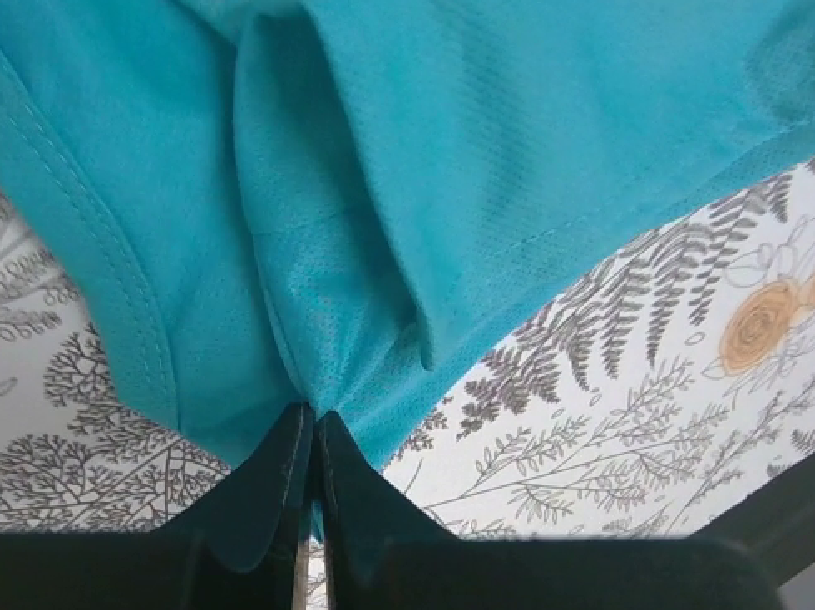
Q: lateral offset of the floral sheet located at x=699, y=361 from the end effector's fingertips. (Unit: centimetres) The left-right offset of the floral sheet located at x=699, y=361 with respect to the end effector is 14.6 cm to the right.
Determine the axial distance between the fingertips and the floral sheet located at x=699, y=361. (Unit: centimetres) Looking down the gripper's axis, the fingertips are behind the floral sheet located at x=699, y=361 by 7.1 cm.
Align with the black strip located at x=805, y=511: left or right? The black strip located at x=805, y=511 lies to the gripper's right.
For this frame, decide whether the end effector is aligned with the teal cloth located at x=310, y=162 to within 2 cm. nope
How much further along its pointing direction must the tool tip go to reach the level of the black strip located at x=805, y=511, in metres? The black strip located at x=805, y=511 lies ahead of the gripper tips, along the gripper axis, by 0.077 m.
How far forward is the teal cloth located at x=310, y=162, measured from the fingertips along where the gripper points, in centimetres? The teal cloth located at x=310, y=162 lies ahead of the gripper tips, along the gripper axis, by 3.4 cm.
